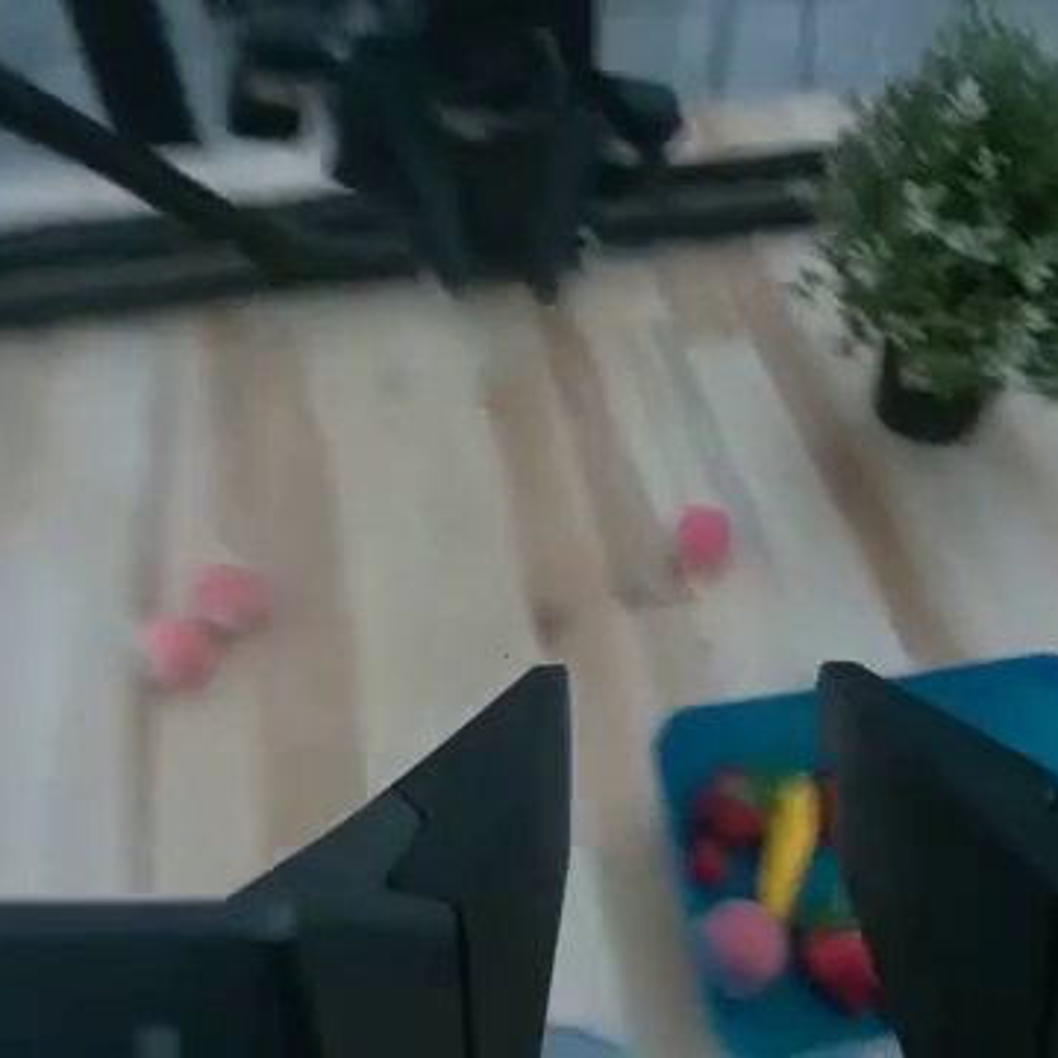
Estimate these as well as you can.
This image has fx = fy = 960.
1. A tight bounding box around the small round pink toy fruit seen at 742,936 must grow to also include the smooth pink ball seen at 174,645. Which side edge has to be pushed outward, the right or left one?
left
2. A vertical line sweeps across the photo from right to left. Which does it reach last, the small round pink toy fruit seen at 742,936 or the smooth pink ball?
the smooth pink ball
